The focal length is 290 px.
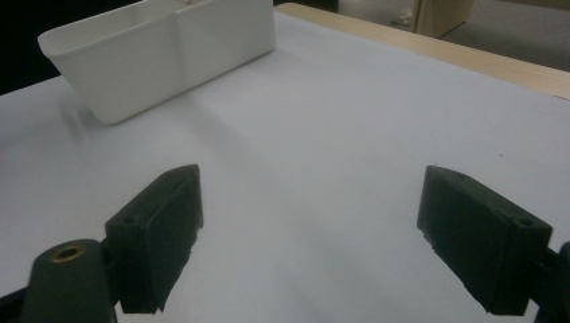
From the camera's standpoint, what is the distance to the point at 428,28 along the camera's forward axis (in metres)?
1.73

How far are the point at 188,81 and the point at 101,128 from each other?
0.390 feet

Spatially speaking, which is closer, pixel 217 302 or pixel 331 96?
pixel 217 302

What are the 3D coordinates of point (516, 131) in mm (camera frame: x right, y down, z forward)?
(209, -27, 261)

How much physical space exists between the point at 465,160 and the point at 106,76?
1.193 feet

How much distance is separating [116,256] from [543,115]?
354mm

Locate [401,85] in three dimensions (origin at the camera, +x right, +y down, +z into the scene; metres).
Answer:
(0.134, -0.087, 0.335)

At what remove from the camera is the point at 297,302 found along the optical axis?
0.18 m

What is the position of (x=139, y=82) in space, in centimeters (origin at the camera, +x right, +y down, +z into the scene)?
(-16.9, -9.1, 33.8)

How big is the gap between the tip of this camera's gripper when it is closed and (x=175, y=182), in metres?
0.05

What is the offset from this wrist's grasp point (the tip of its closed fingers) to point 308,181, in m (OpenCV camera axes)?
(0.012, 0.010, 0.139)

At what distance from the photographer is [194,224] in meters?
0.09

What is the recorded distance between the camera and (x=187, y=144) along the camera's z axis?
0.31m

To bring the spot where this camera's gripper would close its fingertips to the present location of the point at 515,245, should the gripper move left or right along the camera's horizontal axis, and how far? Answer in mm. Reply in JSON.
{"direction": "right", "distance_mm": 41}

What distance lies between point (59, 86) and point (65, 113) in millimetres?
95

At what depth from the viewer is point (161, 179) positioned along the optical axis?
0.09 meters

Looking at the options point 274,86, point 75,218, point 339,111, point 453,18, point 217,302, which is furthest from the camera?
point 453,18

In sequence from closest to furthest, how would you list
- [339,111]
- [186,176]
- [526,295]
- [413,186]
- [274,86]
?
[526,295] → [186,176] → [413,186] → [339,111] → [274,86]

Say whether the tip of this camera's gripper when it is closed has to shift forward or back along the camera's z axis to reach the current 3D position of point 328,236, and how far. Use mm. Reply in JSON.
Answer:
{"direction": "forward", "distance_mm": 99}

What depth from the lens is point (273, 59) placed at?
419 mm

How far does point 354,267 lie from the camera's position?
0.635ft

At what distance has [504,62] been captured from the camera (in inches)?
14.97

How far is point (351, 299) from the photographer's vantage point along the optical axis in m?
0.18

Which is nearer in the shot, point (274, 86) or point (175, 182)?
point (175, 182)

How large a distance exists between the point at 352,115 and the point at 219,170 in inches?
5.84

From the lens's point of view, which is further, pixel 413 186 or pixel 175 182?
pixel 413 186

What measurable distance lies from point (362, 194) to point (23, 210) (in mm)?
307
